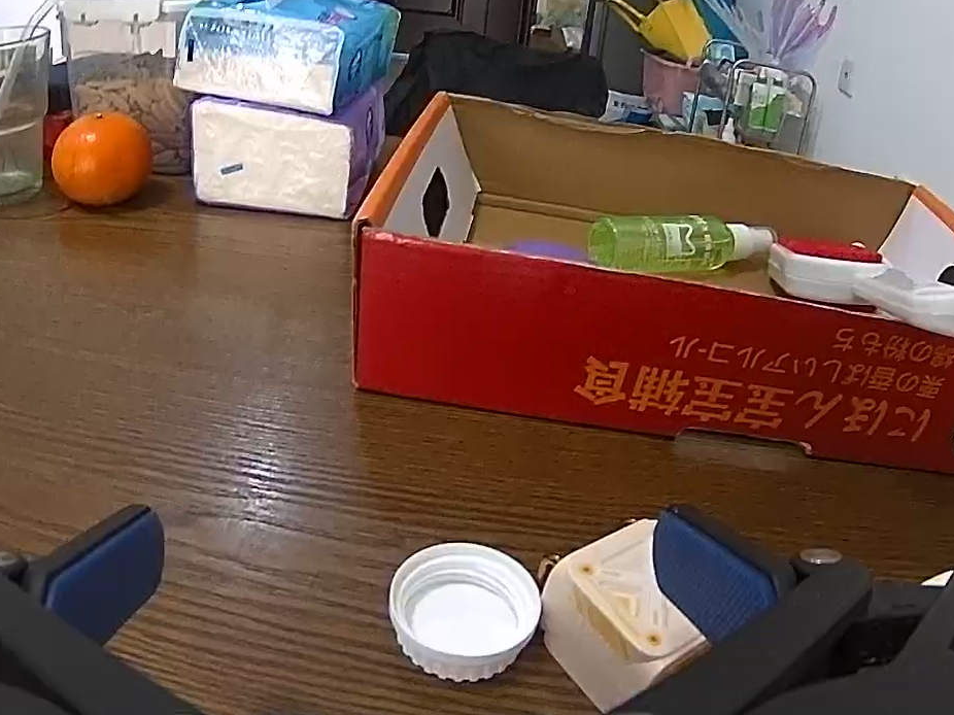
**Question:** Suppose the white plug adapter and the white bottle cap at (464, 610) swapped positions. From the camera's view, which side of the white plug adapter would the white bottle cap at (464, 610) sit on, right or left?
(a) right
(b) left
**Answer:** a

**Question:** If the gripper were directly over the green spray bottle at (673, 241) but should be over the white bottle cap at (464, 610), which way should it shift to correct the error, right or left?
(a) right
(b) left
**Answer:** b

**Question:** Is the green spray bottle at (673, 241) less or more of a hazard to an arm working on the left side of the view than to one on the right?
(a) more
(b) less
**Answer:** b

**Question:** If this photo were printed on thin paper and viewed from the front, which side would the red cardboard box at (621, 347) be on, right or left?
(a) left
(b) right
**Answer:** b

